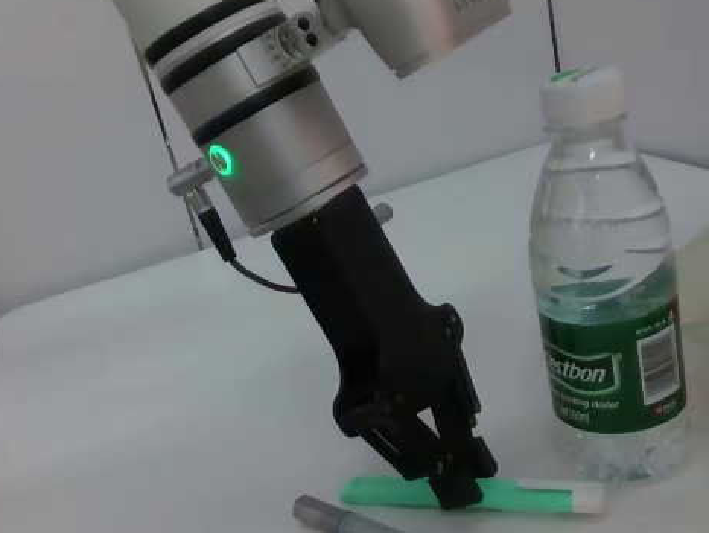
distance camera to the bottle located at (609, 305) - 14.6 inches
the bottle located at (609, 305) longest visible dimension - 6.9 inches
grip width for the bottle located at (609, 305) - 2.3 inches
